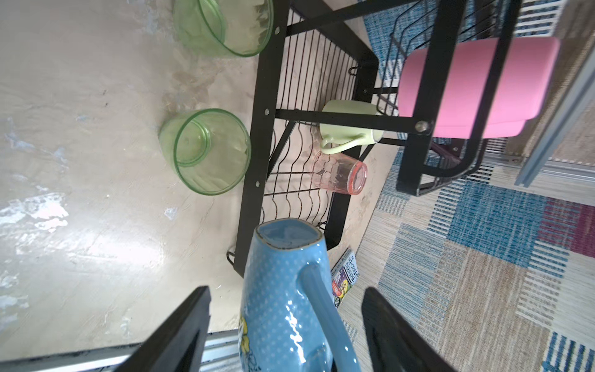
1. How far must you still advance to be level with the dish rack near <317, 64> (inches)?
15.3
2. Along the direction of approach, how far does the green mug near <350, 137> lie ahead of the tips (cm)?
32.1
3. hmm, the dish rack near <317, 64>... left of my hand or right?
right
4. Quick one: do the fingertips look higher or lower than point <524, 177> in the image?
Lower.
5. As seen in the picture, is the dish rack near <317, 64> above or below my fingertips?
Above.
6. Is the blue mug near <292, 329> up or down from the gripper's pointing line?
down
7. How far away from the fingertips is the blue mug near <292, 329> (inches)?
2.3
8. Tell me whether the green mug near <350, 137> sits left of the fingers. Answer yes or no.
No.
